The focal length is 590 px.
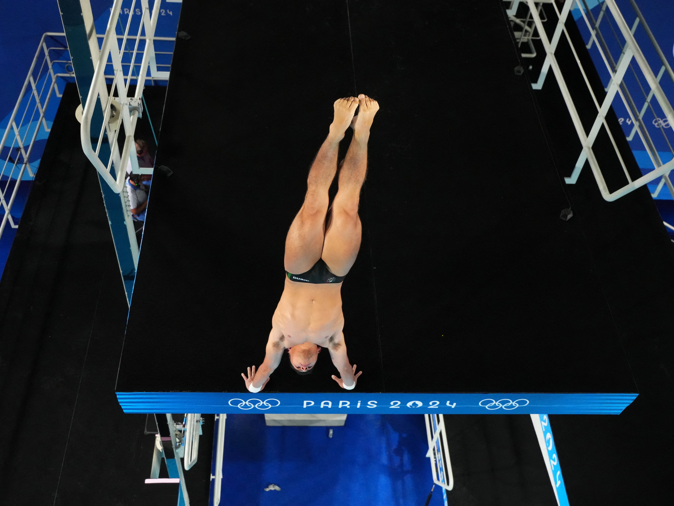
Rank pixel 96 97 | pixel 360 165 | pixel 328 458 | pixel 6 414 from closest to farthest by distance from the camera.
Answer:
pixel 360 165
pixel 96 97
pixel 6 414
pixel 328 458

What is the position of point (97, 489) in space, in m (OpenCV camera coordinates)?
(-1.51, 1.49, 3.69)

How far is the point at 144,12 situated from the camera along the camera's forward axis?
4.13 m

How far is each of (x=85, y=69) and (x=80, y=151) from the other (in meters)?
2.76

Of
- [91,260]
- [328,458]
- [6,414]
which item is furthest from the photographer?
[328,458]

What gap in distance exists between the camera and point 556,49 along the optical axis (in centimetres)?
565

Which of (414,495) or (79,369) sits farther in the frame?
(414,495)

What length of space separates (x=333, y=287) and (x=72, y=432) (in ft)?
7.63

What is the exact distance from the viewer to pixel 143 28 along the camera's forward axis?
612 cm

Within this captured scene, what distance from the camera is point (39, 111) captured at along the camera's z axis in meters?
6.39

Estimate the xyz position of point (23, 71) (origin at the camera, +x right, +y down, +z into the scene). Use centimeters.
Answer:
(-331, -191, 618)

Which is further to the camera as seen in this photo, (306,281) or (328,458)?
(328,458)

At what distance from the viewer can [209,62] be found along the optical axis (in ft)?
14.8

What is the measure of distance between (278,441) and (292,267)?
3667 millimetres

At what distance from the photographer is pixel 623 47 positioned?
413 centimetres

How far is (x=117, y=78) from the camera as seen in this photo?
336cm

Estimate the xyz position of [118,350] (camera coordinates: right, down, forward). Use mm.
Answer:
(-1554, 692, 4180)

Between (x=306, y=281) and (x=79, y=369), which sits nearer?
(x=306, y=281)

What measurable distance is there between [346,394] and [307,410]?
0.29m

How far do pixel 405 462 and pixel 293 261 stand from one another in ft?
12.4

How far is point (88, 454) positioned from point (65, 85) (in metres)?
4.38

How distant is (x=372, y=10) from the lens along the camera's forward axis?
203 inches

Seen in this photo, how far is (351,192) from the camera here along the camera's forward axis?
7.76 feet
